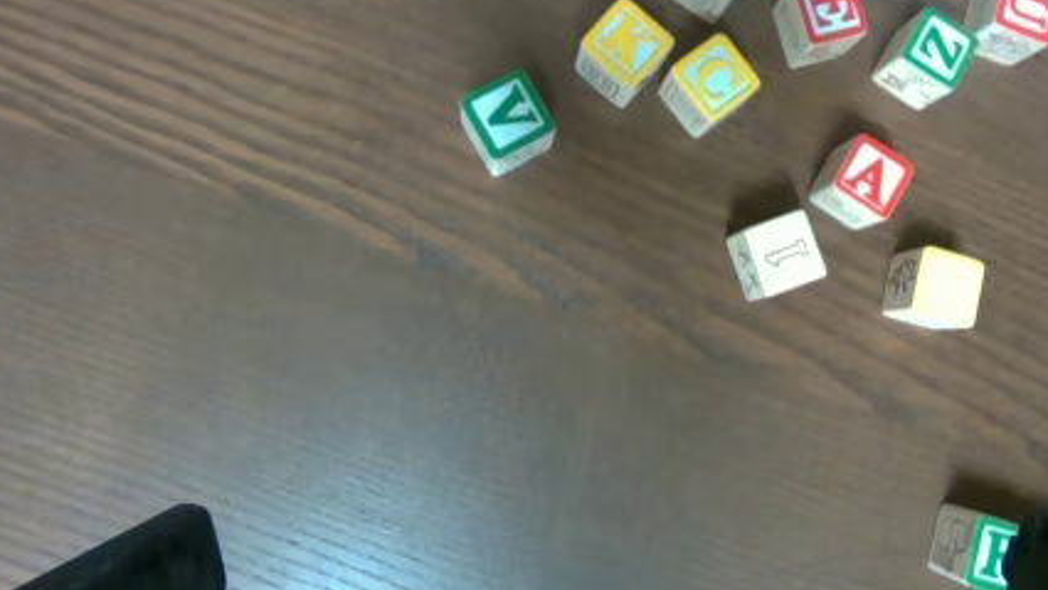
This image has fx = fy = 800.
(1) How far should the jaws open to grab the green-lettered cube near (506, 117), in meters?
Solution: about 0.033 m
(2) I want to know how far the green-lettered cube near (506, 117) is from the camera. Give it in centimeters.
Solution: about 33.1 cm
